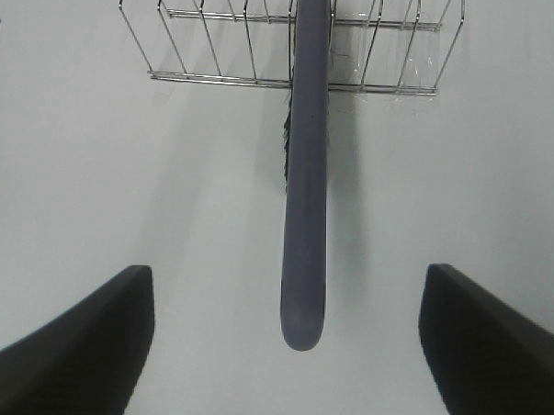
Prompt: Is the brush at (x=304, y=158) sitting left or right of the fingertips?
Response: Right

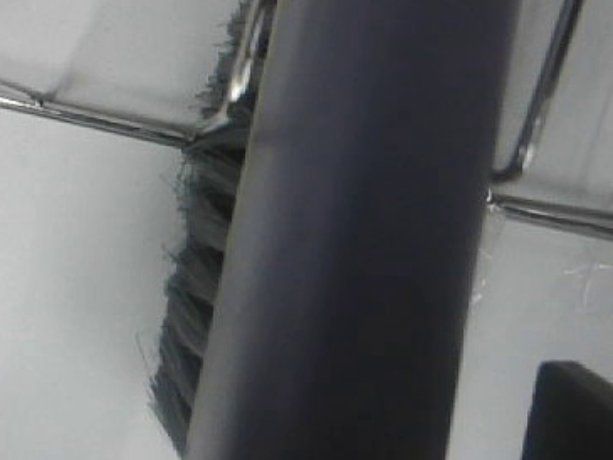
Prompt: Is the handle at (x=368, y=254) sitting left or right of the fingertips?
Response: Right

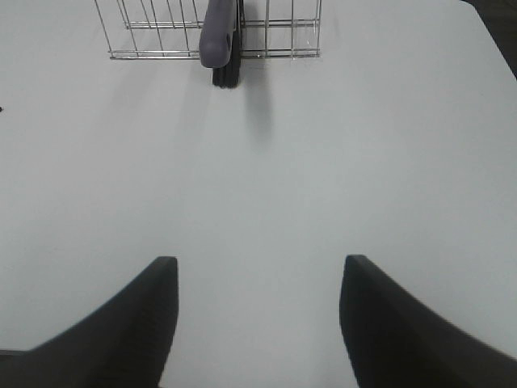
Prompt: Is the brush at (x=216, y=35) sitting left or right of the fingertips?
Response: Left

